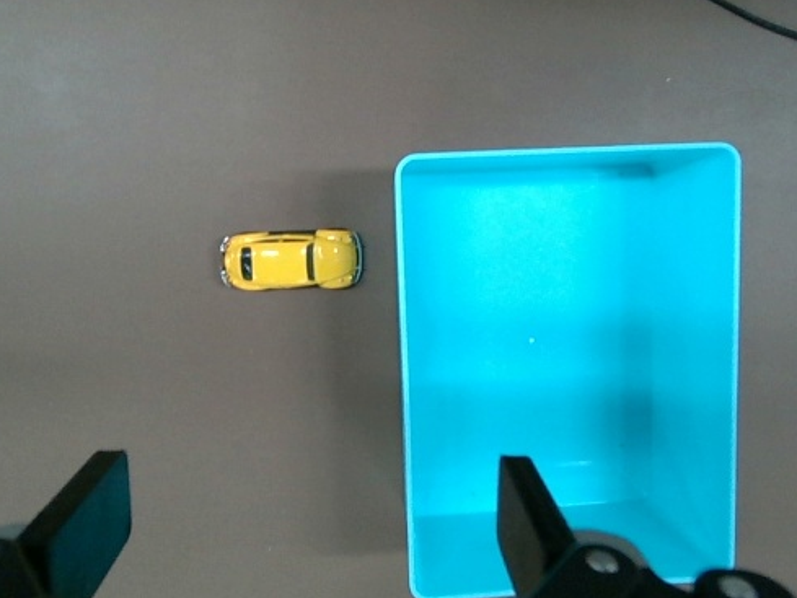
I'm curious how wide the yellow beetle car is.
(1) 4 centimetres
(2) 2 centimetres
(3) 3 centimetres
(4) 1 centimetre
=> (1)
Please, the length of the yellow beetle car?
(1) 23 centimetres
(2) 11 centimetres
=> (2)
Please compute the straight-line distance between the yellow beetle car seen at (303, 258) and the teal bin seen at (569, 274).
(1) 23 centimetres
(2) 10 centimetres
=> (1)
